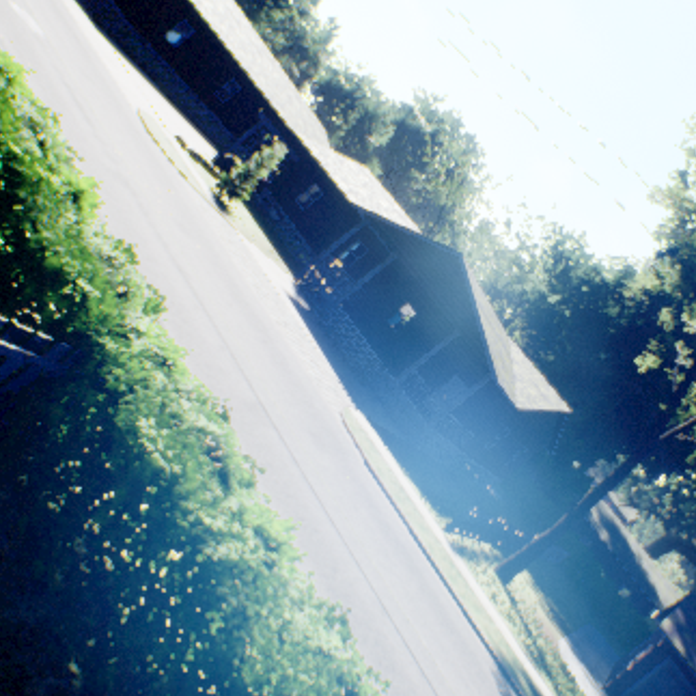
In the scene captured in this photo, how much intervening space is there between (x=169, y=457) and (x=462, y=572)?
15.6m

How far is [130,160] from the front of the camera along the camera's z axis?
70.4 ft

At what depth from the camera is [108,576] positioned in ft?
19.2

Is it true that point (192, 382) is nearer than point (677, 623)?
Yes

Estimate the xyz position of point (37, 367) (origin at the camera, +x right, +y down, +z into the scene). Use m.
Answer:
(-2.72, 0.19, 6.79)

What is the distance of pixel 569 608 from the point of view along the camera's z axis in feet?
118

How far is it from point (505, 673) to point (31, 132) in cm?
1488

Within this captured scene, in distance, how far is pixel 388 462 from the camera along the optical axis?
21957mm

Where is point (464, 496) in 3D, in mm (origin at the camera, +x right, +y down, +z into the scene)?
(5577, 6955, 31536)

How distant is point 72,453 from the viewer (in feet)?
21.4

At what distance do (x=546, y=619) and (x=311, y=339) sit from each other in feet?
48.4

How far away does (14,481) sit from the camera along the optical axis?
23.5ft

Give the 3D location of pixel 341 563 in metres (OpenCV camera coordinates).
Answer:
(-0.03, 3.92, 12.63)

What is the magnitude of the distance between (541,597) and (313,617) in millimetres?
27411

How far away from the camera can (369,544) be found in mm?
14776

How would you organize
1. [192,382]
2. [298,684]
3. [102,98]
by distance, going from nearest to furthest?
1. [298,684]
2. [192,382]
3. [102,98]

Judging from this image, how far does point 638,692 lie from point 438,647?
17784 mm

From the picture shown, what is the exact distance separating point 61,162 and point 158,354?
328 cm

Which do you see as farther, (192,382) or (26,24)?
(26,24)

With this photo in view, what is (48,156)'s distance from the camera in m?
9.33

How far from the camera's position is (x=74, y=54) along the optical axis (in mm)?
25815

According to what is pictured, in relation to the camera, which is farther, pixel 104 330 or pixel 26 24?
pixel 26 24

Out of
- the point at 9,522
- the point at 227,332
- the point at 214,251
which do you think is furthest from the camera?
the point at 214,251
